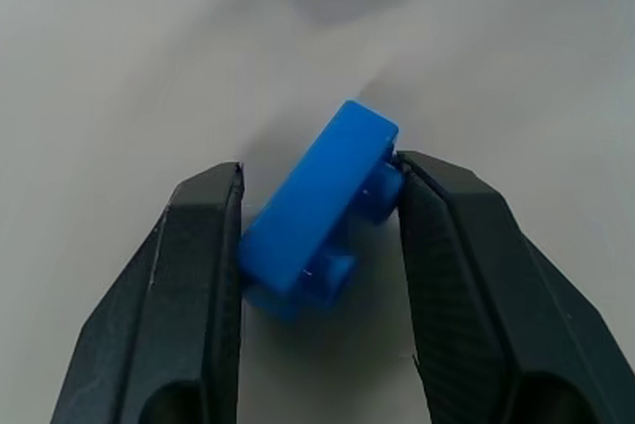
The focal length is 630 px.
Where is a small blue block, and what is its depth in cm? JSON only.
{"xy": [316, 210], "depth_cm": 8.9}
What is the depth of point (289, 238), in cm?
8.7
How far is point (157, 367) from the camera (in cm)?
6.0
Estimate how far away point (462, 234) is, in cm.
7.1
